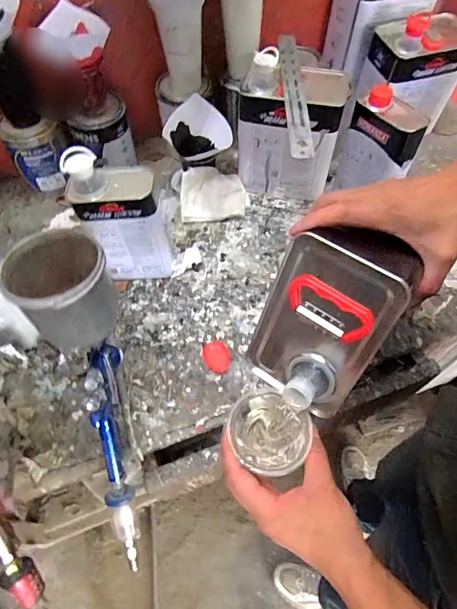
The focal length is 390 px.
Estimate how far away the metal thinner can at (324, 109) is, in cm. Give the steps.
Edge pixels: (274, 47), (275, 196)
Physical size ≈ 26.3 cm
Size in pixels = √((275 - 274)² + (196 - 47)²) = 149 px
Distance = focal length × physical size / size in pixels = 390 × 26.3 / 149 = 68.8 cm
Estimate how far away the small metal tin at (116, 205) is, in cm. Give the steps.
Edge pixels: (84, 146), (119, 280)
Physical size ≈ 20.3 cm
Size in pixels = √((119 - 84)² + (280 - 146)²) = 138 px
Distance = focal length × physical size / size in pixels = 390 × 20.3 / 138 = 57.4 cm
